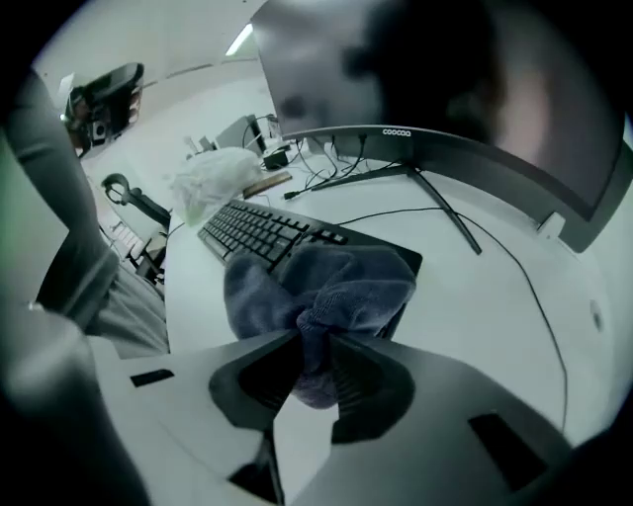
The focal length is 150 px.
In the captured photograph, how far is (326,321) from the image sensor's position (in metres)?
0.096

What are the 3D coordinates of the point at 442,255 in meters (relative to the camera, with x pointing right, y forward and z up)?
(0.158, 0.153, -0.001)

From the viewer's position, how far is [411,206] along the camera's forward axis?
0.714ft

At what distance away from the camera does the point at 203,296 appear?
20.5cm

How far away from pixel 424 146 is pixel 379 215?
0.215m

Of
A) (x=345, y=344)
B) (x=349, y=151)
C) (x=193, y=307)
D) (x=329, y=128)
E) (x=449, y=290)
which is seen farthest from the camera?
(x=349, y=151)

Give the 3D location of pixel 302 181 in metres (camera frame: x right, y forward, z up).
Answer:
(-0.036, 0.380, 0.198)

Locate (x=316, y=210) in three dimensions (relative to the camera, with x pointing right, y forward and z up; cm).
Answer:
(0.3, 27.5, 8.2)

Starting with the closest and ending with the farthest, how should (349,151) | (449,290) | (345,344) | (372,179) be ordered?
(345,344) → (449,290) → (372,179) → (349,151)

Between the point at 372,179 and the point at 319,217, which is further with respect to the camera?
the point at 372,179

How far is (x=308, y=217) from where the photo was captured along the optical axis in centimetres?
22.1

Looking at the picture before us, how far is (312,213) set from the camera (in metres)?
0.273

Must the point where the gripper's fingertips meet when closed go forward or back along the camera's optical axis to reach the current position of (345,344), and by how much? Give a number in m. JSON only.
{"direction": "back", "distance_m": 0.027}

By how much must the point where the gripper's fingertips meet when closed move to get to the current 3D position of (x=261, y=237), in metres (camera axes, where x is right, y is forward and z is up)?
(-0.077, 0.118, 0.079)

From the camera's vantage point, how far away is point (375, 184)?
0.282 meters

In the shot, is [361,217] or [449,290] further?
[361,217]

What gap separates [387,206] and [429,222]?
7.4cm

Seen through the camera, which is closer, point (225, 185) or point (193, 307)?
point (193, 307)

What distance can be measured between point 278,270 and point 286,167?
46.3 cm

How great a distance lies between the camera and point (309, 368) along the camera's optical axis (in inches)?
3.79

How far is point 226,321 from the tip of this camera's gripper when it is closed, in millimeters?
132

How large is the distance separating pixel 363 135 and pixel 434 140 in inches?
5.26

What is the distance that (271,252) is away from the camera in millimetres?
199

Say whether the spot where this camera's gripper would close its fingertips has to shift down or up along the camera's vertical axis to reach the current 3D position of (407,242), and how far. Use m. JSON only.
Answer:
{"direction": "up", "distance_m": 0.069}

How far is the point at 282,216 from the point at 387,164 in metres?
0.303

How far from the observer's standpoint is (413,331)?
0.117m

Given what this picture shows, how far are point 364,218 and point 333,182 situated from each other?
14.2cm
